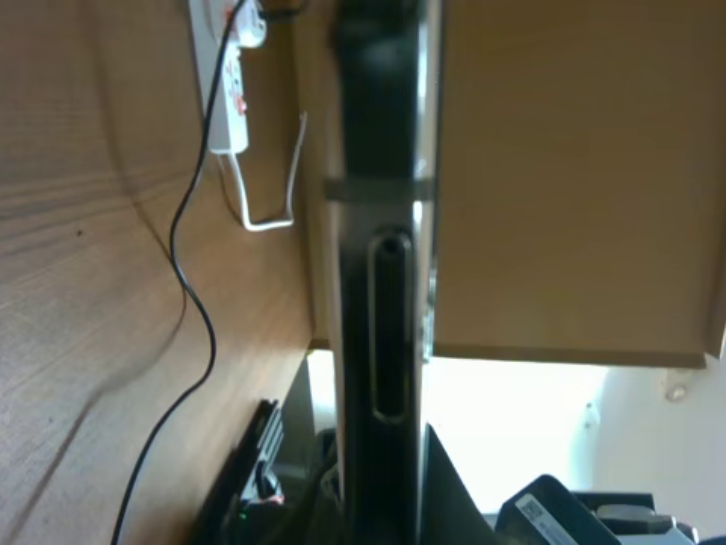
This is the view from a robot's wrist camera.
From the viewpoint of this photo, the surface at (x=0, y=282) is 266 mm away.
Looking at the surface at (x=660, y=383) and the surface at (x=449, y=312), the one further back is the surface at (x=660, y=383).
The scene depth at the surface at (x=670, y=335) is 866 mm.
Comparing how far the surface at (x=250, y=34) and the surface at (x=383, y=156) are from the camera, the farther is the surface at (x=250, y=34).
The range from the camera to the surface at (x=150, y=521) is 403 mm.
The segment joining the surface at (x=449, y=312) and the surface at (x=383, y=156) has a length of 884 mm.
